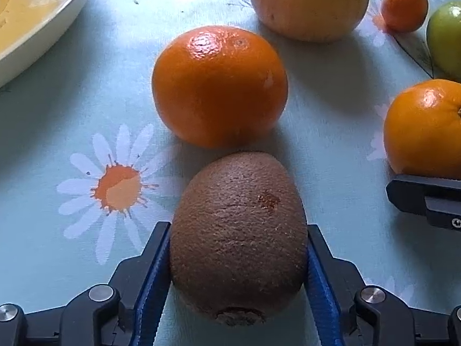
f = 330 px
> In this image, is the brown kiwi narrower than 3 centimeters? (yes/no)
No
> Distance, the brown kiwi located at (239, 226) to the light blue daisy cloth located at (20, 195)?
Around 11.3 centimeters
